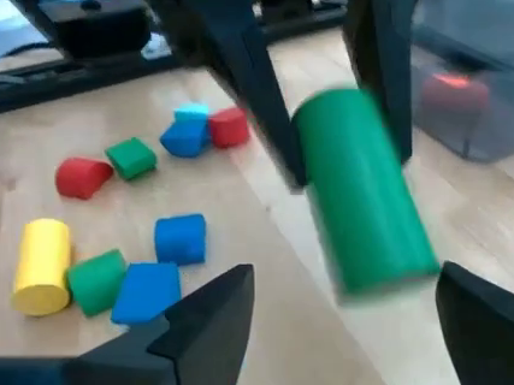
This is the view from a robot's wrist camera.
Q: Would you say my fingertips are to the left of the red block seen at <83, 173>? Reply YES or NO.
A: NO
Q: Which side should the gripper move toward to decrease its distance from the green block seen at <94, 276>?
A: left
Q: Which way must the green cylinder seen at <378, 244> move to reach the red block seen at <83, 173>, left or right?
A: left
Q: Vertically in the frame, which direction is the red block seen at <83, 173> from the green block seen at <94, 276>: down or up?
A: up
